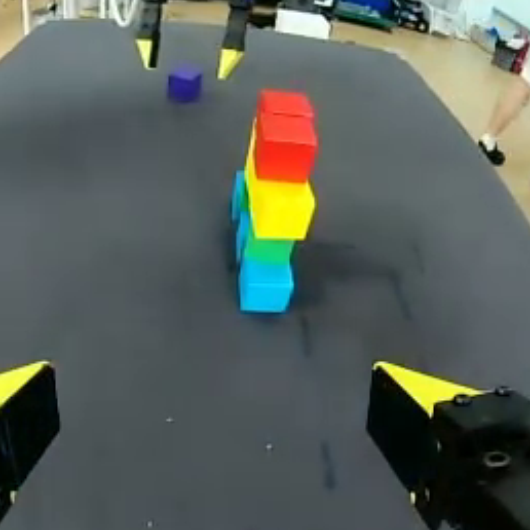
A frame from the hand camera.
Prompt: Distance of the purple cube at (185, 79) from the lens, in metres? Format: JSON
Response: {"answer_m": 0.482}

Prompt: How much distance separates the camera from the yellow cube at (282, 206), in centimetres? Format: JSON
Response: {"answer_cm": 25.0}

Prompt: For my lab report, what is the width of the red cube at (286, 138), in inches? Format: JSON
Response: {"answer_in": 1.3}

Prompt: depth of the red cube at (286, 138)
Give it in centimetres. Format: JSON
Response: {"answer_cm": 24.0}

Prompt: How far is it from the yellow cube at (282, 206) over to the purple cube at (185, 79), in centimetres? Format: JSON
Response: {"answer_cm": 29.0}

